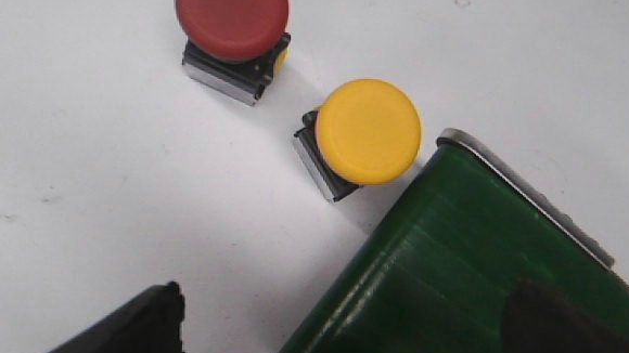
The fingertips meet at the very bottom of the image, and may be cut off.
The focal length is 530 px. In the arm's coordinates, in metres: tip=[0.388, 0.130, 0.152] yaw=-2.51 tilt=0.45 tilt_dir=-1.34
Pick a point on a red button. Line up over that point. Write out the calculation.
Red button: at (232, 4)
Where the gripper would land: (282, 283)
Error right in the image ≈ -0.028 m
Error up in the image ≈ 0.104 m
Image right, in the arm's axes = (cos(yaw), sin(yaw)) = (cos(-2.51), sin(-2.51)) = (-0.807, -0.590)
Image up, in the arm's axes = (-sin(yaw), cos(yaw)) = (0.590, -0.807)
Move = error right × image right + error up × image up = -0.028 × (-0.807, -0.590) + 0.104 × (0.590, -0.807) = (0.084, -0.067) m
Goal = tip + move = (0.388, 0.130) + (0.084, -0.067) = (0.472, 0.063) m
Distance to move = √(0.084² + (-0.067)²) = 0.107 m
Already lined up (within 0.02 m)? 0.107 ≥ 0.02, so no
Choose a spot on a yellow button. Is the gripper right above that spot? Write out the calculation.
Yellow button: at (367, 125)
Where the gripper would land: (282, 283)
Error right in the image ≈ 0.021 m
Error up in the image ≈ 0.065 m
Image right, in the arm's axes = (cos(yaw), sin(yaw)) = (cos(-2.51), sin(-2.51)) = (-0.807, -0.590)
Image up, in the arm's axes = (-sin(yaw), cos(yaw)) = (0.590, -0.807)
Move = error right × image right + error up × image up = 0.021 × (-0.807, -0.590) + 0.065 × (0.590, -0.807) = (0.021, -0.065) m
Goal = tip + move = (0.388, 0.130) + (0.021, -0.065) = (0.409, 0.065) m
Distance to move = √(0.021² + (-0.065)²) = 0.068 m
Lined up (within 0.02 m)? 0.068 ≥ 0.02, so no
